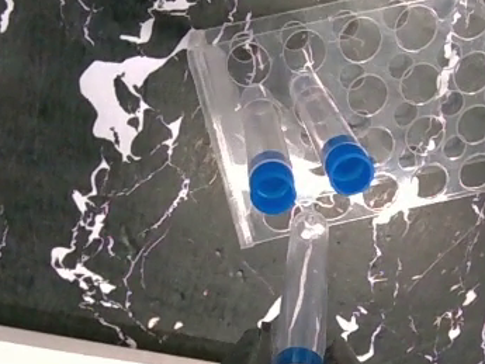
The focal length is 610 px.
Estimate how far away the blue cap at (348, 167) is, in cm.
17.3
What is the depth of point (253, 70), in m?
0.225
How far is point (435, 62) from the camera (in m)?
0.234
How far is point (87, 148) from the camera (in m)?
0.240
